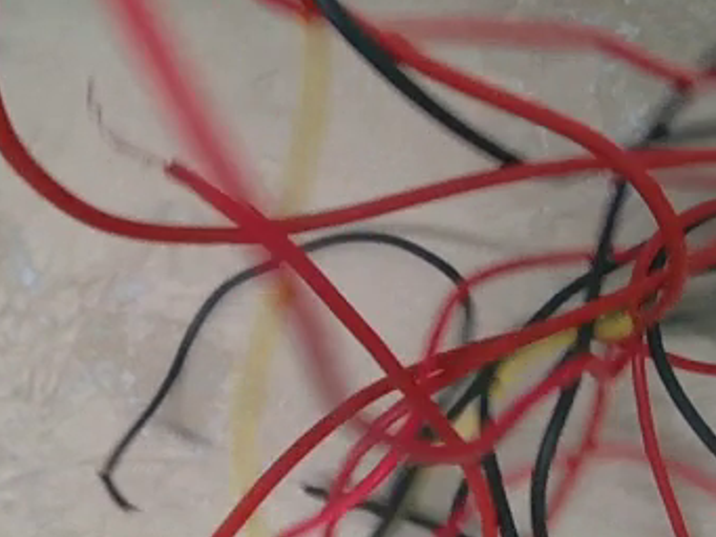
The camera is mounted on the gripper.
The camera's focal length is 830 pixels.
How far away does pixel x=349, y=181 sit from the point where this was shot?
0.28 m.
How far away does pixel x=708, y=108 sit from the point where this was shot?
0.24 m.
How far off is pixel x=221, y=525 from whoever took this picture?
0.27 m.
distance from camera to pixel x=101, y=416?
0.30 m.
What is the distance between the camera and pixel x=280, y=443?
0.27 m.
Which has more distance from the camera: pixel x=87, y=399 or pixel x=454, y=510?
Pixel x=87, y=399.
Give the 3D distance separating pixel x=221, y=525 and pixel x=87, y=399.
0.07 m.
